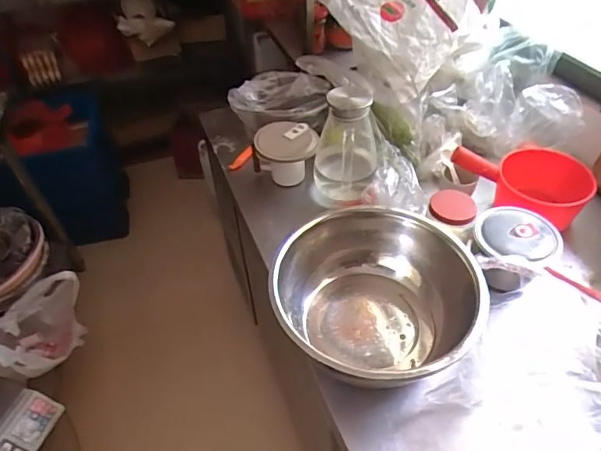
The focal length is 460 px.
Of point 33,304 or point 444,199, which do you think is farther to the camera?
point 33,304

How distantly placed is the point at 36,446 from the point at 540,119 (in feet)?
5.04

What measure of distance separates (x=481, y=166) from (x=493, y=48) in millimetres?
420

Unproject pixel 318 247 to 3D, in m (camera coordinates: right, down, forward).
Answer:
(0.032, 0.041, 0.849)

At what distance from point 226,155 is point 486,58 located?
28.91 inches

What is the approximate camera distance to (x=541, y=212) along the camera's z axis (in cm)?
89.6

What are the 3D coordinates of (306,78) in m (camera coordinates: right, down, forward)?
(0.016, -0.397, 1.250)

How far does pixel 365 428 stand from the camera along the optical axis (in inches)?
27.75

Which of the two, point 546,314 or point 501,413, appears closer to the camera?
point 501,413

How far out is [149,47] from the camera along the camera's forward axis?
2.07 meters

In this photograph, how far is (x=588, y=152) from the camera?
1034mm

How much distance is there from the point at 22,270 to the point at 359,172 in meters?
1.17

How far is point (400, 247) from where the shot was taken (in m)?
0.85

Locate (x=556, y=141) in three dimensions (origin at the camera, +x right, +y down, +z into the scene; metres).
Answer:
(0.561, -0.184, 1.018)

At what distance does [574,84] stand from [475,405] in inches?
33.50

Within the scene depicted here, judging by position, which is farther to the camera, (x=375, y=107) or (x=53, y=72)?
(x=53, y=72)

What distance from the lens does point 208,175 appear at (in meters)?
2.27

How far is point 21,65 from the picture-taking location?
2.10 metres

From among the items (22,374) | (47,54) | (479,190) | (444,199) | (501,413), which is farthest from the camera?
(47,54)

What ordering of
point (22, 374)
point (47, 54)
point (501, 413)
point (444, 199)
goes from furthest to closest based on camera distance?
point (47, 54), point (22, 374), point (444, 199), point (501, 413)

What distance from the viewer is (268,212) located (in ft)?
3.38

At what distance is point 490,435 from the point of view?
0.69 meters

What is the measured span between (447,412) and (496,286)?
251 mm
